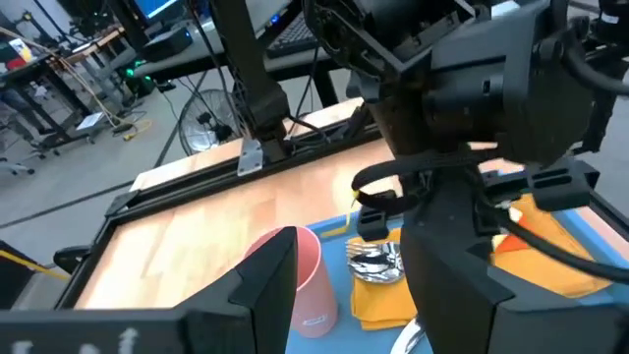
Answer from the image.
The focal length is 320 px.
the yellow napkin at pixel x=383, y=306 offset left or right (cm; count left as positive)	-5.8
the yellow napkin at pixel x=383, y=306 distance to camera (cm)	32.5
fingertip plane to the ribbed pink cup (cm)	14.1
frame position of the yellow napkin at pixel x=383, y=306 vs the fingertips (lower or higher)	lower
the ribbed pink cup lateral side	left
